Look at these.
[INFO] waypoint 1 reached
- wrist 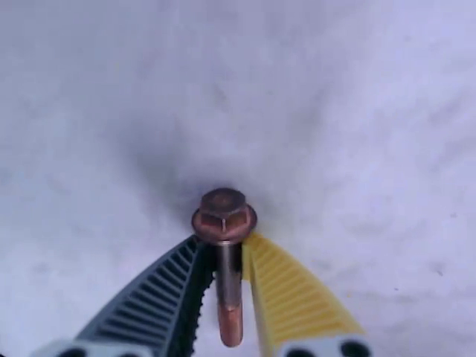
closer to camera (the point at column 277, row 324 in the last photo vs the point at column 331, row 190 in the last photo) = point at column 277, row 324 in the last photo
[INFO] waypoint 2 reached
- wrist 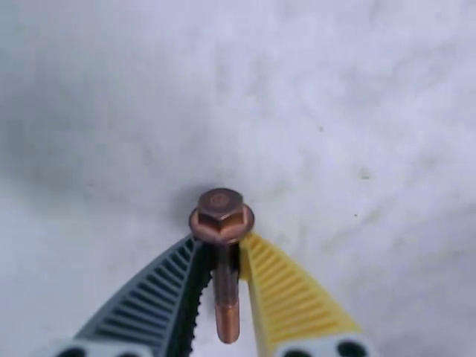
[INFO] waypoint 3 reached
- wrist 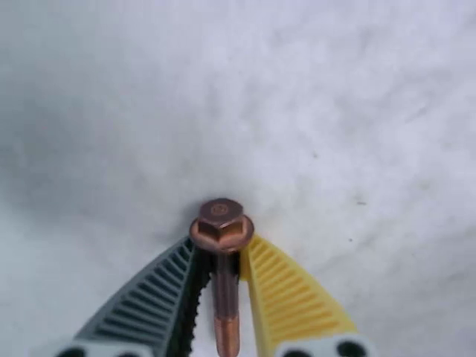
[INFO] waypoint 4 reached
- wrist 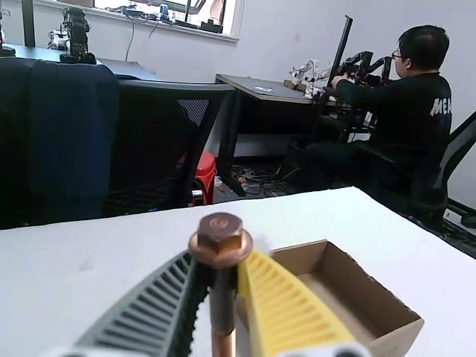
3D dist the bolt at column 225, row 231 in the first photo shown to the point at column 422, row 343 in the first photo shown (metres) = 0.097
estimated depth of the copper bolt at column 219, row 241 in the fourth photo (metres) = 0.111
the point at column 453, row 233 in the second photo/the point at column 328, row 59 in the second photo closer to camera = point at column 328, row 59 in the second photo
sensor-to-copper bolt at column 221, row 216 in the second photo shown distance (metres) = 0.103
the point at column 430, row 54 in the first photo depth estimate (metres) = 0.088
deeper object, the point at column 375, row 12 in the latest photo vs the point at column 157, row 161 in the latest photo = point at column 375, row 12 in the latest photo
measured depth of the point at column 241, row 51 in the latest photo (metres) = 2.144
